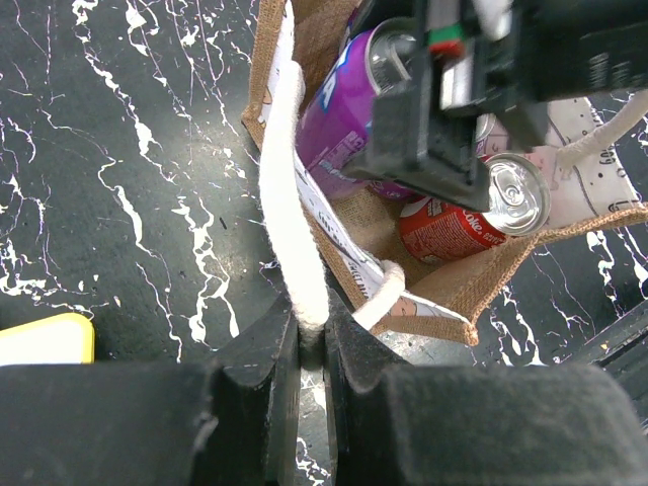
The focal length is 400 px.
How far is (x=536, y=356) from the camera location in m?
0.356

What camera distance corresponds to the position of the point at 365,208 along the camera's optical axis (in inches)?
13.68

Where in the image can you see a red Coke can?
(471, 219)

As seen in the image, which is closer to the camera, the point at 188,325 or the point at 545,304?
the point at 188,325

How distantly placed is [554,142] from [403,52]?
0.399 feet

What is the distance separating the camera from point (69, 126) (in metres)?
0.313

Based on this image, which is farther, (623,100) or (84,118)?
(623,100)

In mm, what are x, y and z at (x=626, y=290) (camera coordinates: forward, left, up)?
(386, -305, -44)

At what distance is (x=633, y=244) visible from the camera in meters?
0.397

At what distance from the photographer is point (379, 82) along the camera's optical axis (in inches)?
7.02

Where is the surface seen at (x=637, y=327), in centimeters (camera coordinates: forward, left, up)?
(38.2, -31.3, -8.0)

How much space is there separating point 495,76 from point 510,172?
0.548 feet

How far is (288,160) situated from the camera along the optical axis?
0.371ft

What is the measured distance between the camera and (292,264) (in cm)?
10.3

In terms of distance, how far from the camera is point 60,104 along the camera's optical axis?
315 mm

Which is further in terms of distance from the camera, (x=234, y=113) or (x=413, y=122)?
(x=234, y=113)

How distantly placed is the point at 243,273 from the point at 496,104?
0.249 metres

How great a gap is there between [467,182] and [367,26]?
116 millimetres
